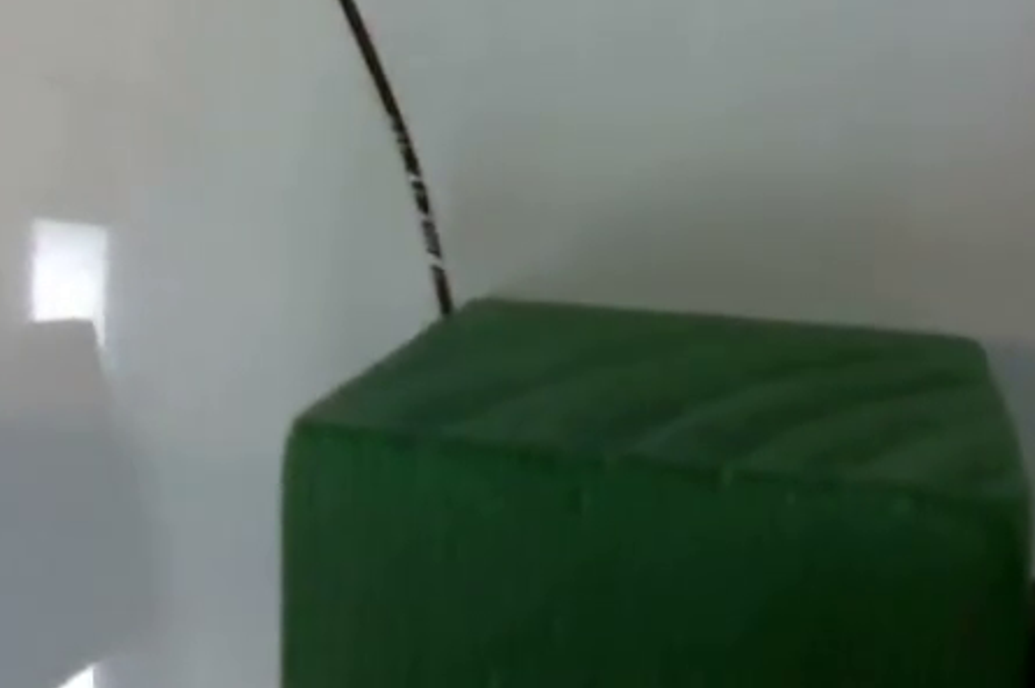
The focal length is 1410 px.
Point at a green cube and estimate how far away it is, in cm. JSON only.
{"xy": [629, 563], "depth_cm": 9.9}
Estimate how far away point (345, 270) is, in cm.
15.3
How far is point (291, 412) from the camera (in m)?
0.16
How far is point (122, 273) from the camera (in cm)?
16.1
